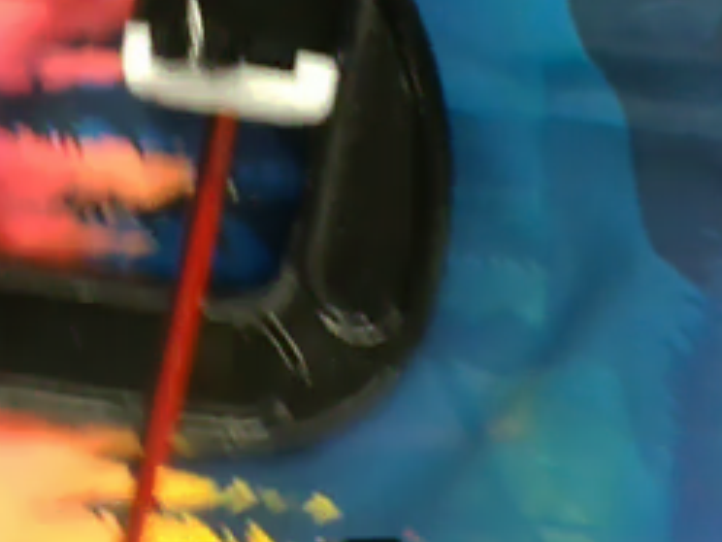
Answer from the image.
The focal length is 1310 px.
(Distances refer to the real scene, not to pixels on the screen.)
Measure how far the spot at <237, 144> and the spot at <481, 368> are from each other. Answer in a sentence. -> The spot at <481, 368> lies at a distance from the spot at <237, 144> of about 9.1 cm.
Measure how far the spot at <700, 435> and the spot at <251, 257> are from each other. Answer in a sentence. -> The spot at <251, 257> lies at a distance from the spot at <700, 435> of about 13.4 cm.
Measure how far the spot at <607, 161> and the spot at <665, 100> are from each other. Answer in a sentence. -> The spot at <665, 100> lies at a distance from the spot at <607, 161> of about 2.3 cm.
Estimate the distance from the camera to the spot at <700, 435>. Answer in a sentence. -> The spot at <700, 435> has a depth from the camera of 37.5 cm.
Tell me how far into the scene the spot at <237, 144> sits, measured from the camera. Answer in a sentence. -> The spot at <237, 144> is at a depth of 35.4 cm.
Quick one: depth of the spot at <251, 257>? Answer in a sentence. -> The scene depth at the spot at <251, 257> is 35.8 cm.
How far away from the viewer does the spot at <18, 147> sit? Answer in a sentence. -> The picture puts the spot at <18, 147> at a depth of 34.8 cm.
